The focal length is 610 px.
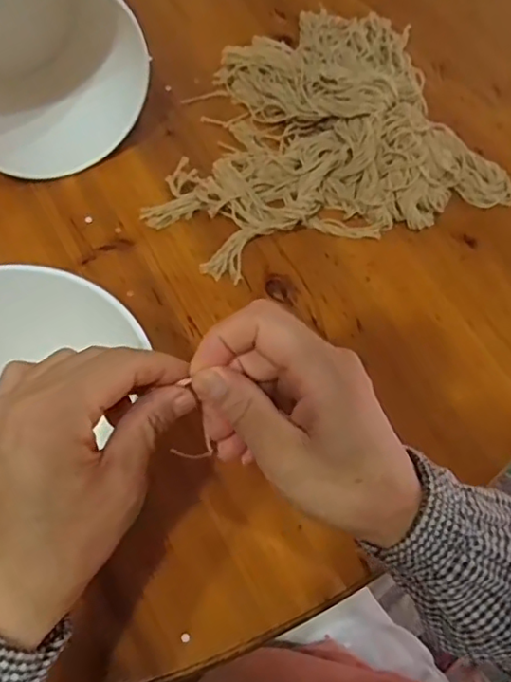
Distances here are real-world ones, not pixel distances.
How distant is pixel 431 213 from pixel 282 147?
0.152m

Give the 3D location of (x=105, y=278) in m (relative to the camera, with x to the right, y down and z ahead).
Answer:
(-0.127, -0.051, 0.519)

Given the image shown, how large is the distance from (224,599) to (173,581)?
3.6 centimetres

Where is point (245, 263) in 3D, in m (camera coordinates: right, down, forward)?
(-0.010, -0.064, 0.537)

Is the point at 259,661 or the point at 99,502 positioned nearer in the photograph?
the point at 99,502

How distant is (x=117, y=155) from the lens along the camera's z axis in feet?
1.930

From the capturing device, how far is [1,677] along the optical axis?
197 mm

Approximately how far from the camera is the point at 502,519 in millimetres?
295

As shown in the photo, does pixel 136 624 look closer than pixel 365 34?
Yes

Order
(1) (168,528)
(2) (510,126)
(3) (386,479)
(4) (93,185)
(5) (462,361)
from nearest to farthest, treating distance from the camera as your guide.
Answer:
(3) (386,479), (1) (168,528), (5) (462,361), (4) (93,185), (2) (510,126)

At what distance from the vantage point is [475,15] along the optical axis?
0.729m

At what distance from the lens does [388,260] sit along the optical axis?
0.547m

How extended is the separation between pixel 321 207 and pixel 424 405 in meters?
0.202

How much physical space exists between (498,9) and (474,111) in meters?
0.149

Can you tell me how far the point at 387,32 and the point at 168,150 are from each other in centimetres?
25.6

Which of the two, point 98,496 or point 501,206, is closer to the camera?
point 98,496

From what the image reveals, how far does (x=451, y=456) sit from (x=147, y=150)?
0.389 m

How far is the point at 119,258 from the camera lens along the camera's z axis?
530mm

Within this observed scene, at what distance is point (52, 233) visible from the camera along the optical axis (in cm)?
54.0

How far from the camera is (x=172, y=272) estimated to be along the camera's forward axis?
522 millimetres

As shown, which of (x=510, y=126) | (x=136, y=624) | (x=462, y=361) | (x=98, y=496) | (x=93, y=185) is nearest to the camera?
(x=98, y=496)

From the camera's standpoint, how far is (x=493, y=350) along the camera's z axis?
19.98 inches

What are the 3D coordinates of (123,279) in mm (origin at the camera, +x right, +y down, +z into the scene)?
(-111, -50, 519)
